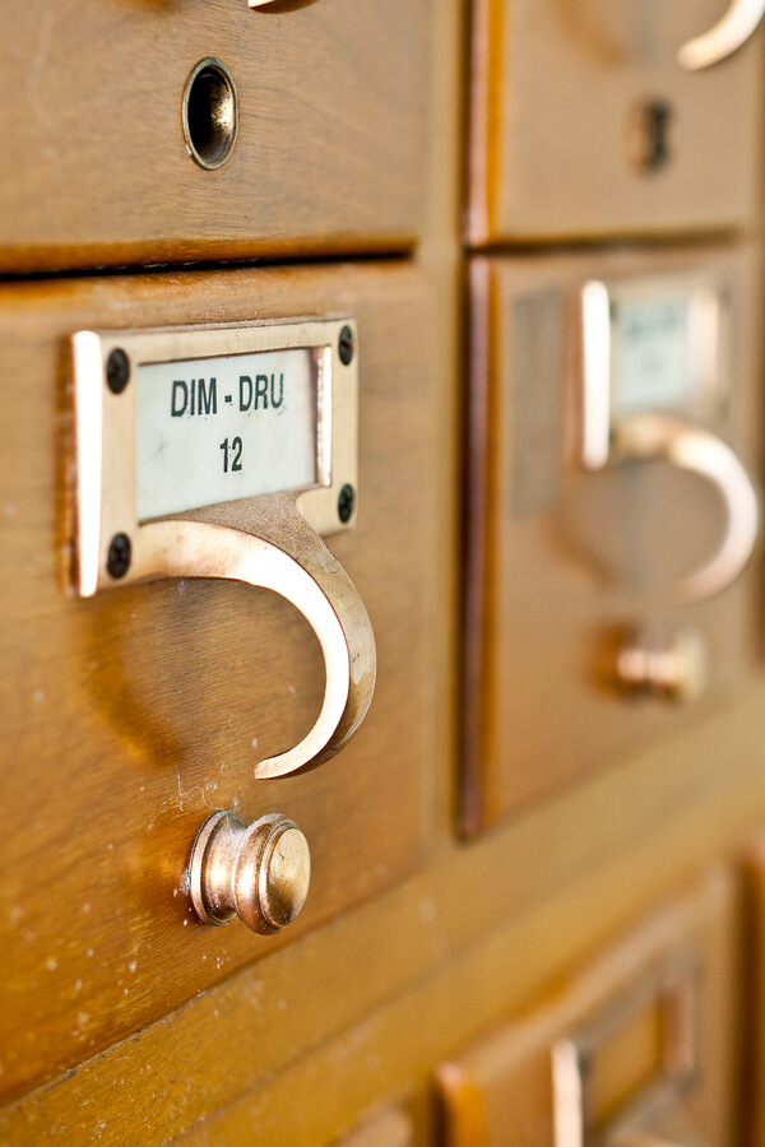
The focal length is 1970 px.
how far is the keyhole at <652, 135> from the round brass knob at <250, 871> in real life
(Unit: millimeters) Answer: 204
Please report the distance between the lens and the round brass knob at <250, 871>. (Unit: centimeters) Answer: 32.3
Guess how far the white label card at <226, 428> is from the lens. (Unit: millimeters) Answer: 324
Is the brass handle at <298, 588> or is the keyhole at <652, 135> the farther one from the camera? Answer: keyhole
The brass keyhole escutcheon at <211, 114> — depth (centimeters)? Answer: 32.0
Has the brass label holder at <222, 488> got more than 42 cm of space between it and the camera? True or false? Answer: False
